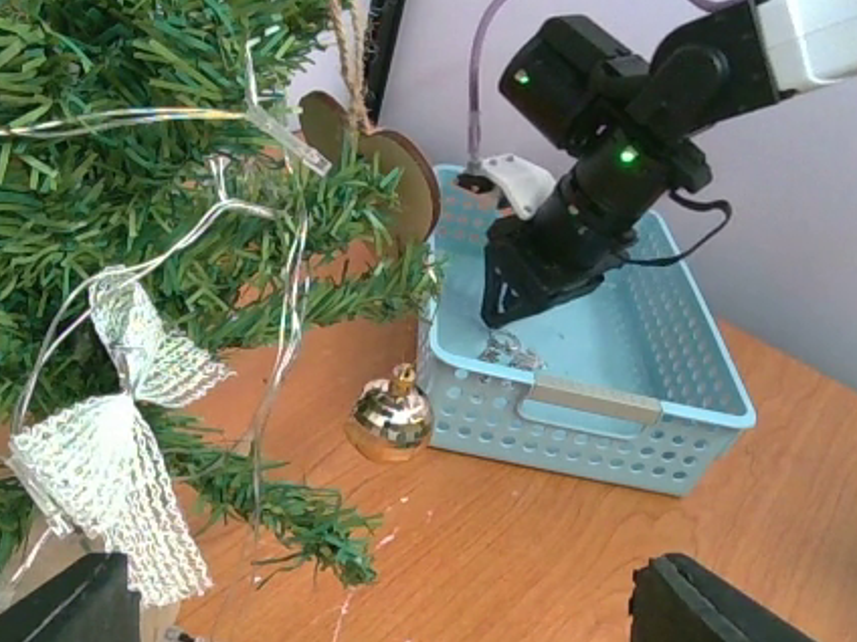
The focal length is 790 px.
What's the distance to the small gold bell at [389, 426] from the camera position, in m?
0.334 meters.
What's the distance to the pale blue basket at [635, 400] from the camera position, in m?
0.477 meters.
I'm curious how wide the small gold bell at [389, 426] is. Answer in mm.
37 millimeters.
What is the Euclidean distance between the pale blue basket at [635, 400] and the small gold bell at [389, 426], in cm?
20.8 centimeters.
